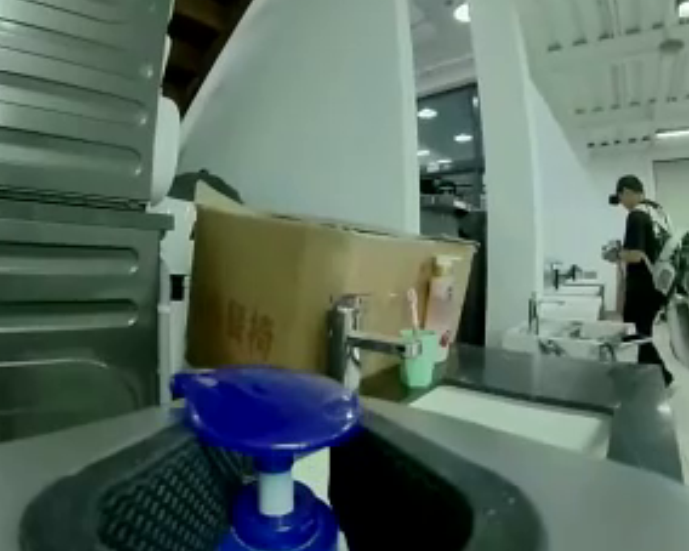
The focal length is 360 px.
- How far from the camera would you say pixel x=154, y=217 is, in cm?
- Maybe 60.8cm.
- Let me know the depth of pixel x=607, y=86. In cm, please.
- It's roughly 347.6cm from the lens.
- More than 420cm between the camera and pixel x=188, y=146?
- No.
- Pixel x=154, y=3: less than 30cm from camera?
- No.
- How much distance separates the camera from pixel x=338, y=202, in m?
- 1.351m.
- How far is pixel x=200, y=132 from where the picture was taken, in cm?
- About 188.3cm from the camera.
